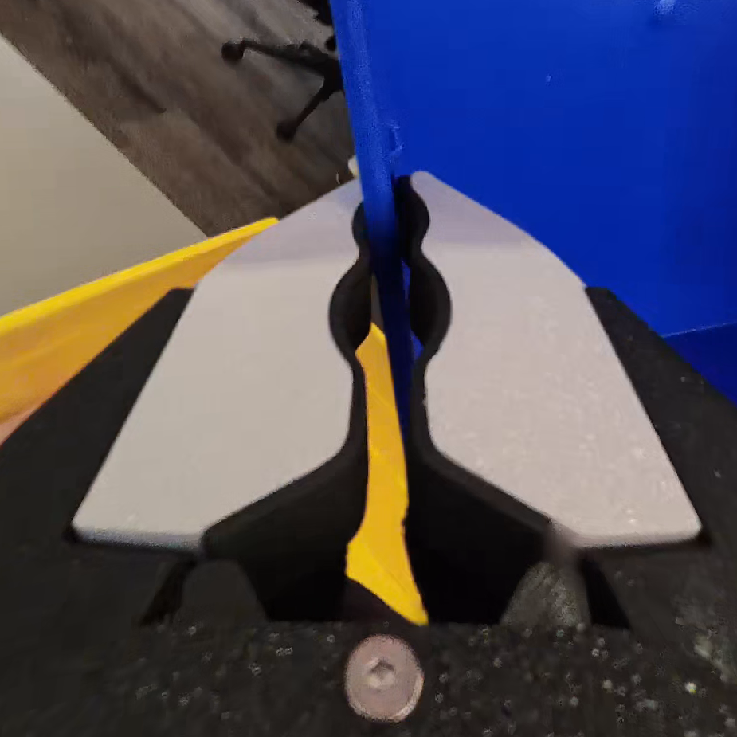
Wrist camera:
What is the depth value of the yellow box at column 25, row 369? ~10.1 inches.
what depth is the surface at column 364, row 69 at ~3.9 inches.
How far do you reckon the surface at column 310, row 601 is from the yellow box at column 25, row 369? ~6.8 inches.
